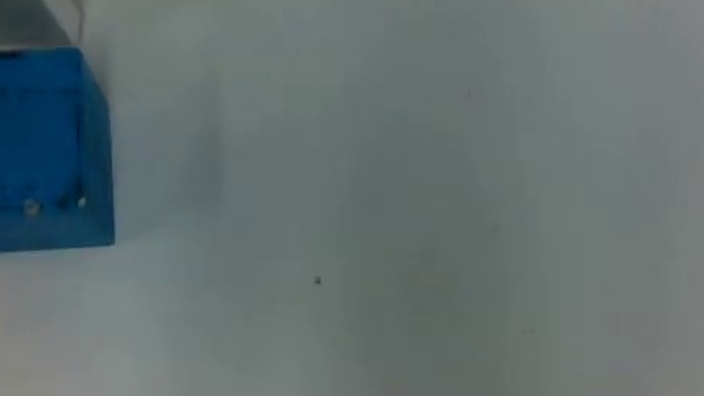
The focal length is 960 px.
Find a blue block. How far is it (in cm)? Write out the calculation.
Pixel: (8, 142)
Opposite edges: (3, 53), (12, 250)
Size in the image = √((12 - 3)² + (250 - 53)²) = 197 px
Real size ≈ 6.3 cm
Distance from the camera = focal length · real size / size in the image = 960 · 6.3 / 197 = 30.7 cm
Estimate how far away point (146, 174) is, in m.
0.33
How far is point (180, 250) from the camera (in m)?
0.33
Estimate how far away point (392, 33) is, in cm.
34.4
